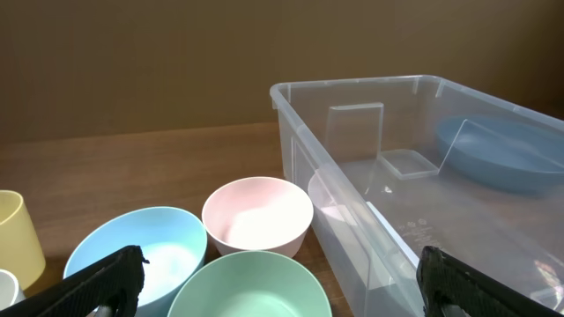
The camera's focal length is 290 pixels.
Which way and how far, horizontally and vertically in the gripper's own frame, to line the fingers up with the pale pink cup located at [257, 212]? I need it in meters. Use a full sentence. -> The alignment correction needed for the pale pink cup located at [257, 212] in the gripper frame is 0.032 m to the left and 0.145 m down.
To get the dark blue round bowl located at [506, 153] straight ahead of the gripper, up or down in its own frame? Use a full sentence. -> For pointing at the dark blue round bowl located at [506, 153], the required vertical shift in the gripper frame is down.
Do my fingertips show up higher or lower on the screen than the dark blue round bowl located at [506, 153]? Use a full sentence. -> The fingertips are lower in the picture.
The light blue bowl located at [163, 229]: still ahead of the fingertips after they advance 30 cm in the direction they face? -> No.
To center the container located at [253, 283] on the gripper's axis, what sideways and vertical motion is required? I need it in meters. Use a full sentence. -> The in-plane displacement from the gripper axis to the container located at [253, 283] amounts to 0.027 m to the left and 0.144 m down.
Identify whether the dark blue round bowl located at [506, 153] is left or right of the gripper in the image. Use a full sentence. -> Horizontally, the dark blue round bowl located at [506, 153] is offset from the gripper to the right.
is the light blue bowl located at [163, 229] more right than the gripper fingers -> No.
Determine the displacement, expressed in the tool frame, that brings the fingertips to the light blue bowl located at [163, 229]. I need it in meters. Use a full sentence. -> In the end effector's own frame, reaching the light blue bowl located at [163, 229] takes a move of 0.131 m to the left, 0.135 m down and 0.176 m forward.
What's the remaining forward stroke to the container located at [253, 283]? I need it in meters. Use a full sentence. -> The remaining forward travel before the fingers are even with the container located at [253, 283] is 0.113 m.
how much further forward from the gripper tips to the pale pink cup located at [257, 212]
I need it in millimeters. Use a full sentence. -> The forward offset of the pale pink cup located at [257, 212] from the gripper's fingertips along the tool axis is 222 mm.
